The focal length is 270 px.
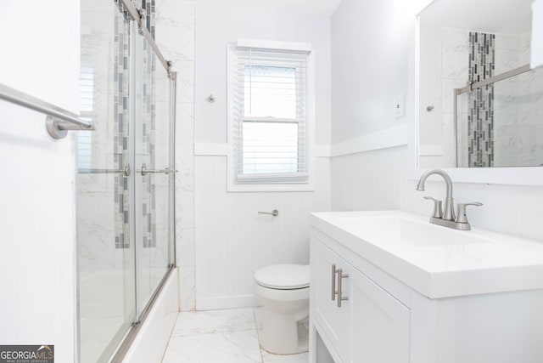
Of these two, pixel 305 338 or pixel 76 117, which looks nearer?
pixel 76 117

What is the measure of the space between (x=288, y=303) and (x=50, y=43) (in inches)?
59.1

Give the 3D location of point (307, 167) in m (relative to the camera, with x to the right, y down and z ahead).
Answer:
(0.30, -0.12, 2.22)

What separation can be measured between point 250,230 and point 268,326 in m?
0.73

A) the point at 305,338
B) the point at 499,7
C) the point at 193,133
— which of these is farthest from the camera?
the point at 193,133

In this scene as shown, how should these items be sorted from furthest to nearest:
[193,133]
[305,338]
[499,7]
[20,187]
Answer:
[193,133]
[305,338]
[499,7]
[20,187]

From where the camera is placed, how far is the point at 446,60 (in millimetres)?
1066

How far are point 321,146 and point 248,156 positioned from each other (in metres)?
0.62

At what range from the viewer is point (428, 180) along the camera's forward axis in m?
1.19

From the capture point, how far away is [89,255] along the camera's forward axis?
0.90m

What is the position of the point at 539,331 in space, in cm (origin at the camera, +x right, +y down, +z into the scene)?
(57, 32, 57)

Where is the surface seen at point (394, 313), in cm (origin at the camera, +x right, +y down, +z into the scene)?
(29, 31, 64)

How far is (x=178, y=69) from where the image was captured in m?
2.05

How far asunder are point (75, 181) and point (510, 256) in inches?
42.9

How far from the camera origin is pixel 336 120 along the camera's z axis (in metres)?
2.14

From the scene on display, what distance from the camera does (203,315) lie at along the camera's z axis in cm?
202

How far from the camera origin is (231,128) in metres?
2.12

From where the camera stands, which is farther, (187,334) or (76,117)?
(187,334)

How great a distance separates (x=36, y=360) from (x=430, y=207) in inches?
53.1

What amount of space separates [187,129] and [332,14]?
4.88 feet

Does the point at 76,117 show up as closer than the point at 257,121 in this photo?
Yes

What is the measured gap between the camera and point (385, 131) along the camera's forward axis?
146 cm

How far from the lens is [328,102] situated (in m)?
2.26
